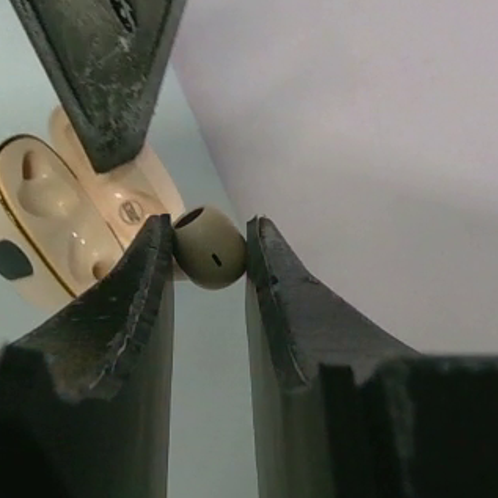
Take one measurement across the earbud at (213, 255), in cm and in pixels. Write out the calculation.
Actual size ≈ 1.8 cm
Edges: (184, 214), (233, 283)
Size in pixels = √((233 − 184)² + (283 − 214)²) = 85 px
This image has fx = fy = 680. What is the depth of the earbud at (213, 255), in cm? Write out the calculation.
Depth = focal length × actual size ÷ size in pixels = 680 × 1.8 ÷ 85 = 14.4 cm
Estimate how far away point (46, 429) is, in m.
0.04
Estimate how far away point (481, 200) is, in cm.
62.3
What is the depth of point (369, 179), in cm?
67.8
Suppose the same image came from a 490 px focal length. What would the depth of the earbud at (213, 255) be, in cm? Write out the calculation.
Depth = focal length × actual size ÷ size in pixels = 490 × 1.8 ÷ 85 = 10.4 cm
